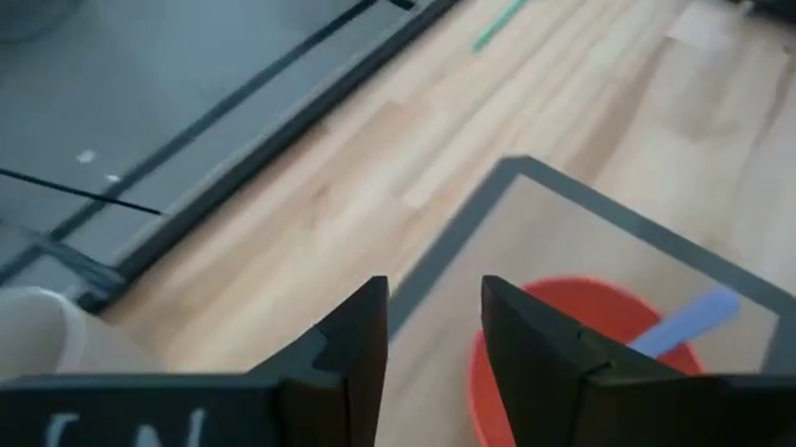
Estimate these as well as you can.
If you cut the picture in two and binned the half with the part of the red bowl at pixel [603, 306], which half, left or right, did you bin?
Right.
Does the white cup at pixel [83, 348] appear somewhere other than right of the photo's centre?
Yes.
